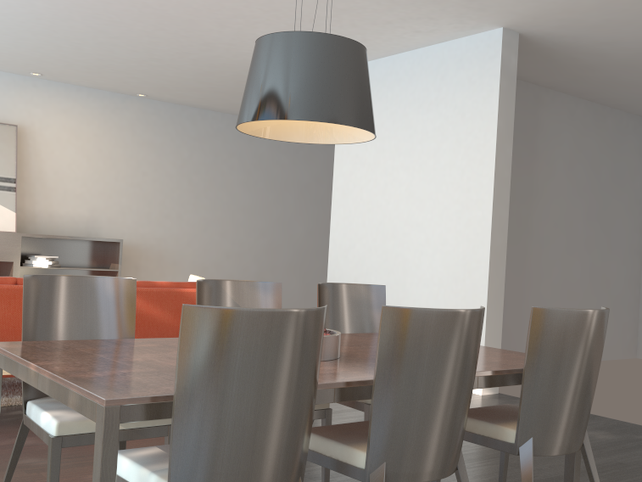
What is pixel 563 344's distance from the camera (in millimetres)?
2839

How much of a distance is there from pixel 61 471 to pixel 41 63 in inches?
253

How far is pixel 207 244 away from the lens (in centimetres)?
1120

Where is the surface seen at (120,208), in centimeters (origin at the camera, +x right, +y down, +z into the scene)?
(-274, -45, 1039)

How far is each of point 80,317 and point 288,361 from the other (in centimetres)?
154

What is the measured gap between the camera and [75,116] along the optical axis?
32.8ft

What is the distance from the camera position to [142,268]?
1060 cm

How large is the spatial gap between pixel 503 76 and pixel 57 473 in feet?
16.6

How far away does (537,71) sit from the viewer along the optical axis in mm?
7790

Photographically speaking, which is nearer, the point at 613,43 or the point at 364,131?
the point at 364,131

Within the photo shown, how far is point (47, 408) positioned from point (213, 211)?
850 cm

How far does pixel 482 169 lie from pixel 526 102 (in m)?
2.16

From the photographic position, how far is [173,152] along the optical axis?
1085 cm

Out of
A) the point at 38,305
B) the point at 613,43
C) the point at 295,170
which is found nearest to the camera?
the point at 38,305

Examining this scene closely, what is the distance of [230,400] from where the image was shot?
197 cm

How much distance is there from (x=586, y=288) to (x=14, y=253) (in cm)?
682

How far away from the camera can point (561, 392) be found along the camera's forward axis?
2.86 metres

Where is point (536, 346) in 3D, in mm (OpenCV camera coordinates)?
(822, 403, 2844)

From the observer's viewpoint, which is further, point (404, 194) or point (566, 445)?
point (404, 194)

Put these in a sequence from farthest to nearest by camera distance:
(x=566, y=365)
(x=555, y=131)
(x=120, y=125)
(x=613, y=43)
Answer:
(x=120, y=125) → (x=555, y=131) → (x=613, y=43) → (x=566, y=365)

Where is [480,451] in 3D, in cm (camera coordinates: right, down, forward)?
(95, 126, 446)

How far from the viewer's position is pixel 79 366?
244 centimetres

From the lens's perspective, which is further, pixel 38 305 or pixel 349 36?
pixel 349 36
